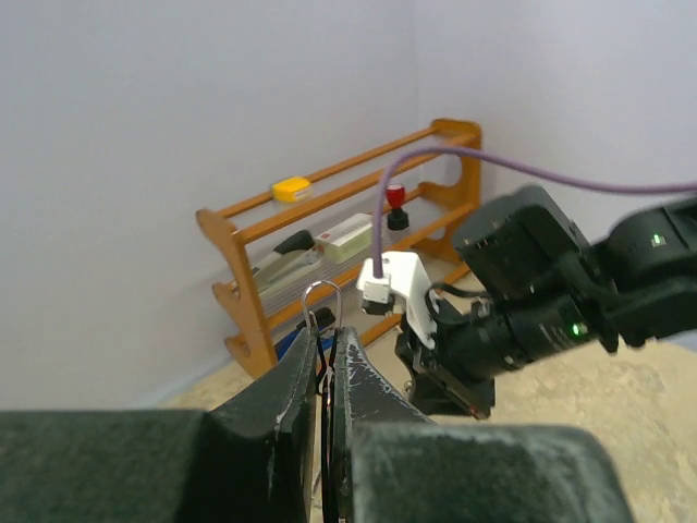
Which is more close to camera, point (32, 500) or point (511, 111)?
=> Point (32, 500) is closest.
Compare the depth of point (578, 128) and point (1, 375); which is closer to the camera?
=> Point (1, 375) sits closer.
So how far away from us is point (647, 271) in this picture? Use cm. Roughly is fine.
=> Maybe 25 cm.
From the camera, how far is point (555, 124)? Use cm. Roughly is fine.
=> Its depth is about 69 cm.
